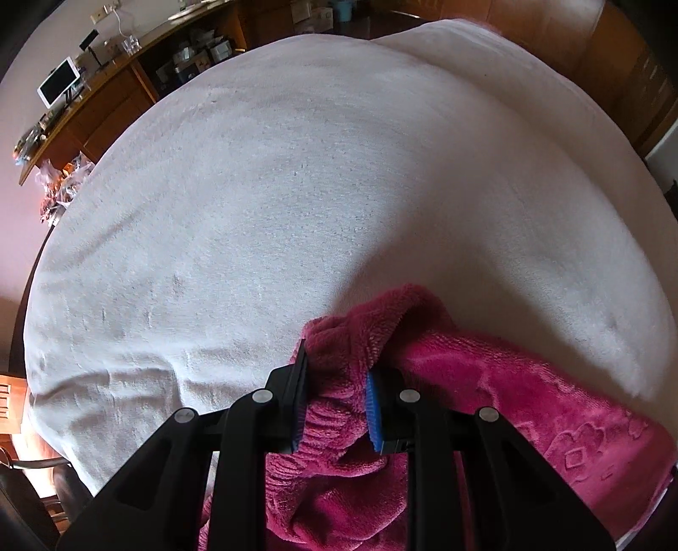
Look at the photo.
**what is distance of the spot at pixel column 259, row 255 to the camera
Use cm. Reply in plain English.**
In this image, the depth of the spot at pixel column 259, row 255 is roughly 17.4 cm.

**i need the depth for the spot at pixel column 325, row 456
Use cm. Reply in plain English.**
Looking through the camera, the spot at pixel column 325, row 456 is about 11.2 cm away.

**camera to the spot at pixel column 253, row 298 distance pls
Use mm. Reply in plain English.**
The camera is separated from the spot at pixel column 253, row 298 by 172 mm.

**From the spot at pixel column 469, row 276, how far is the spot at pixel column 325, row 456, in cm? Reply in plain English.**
From the spot at pixel column 469, row 276 to the spot at pixel column 325, row 456 it is 13.7 cm.

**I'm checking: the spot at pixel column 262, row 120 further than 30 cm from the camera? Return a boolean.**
false

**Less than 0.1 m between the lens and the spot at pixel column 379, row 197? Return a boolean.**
false

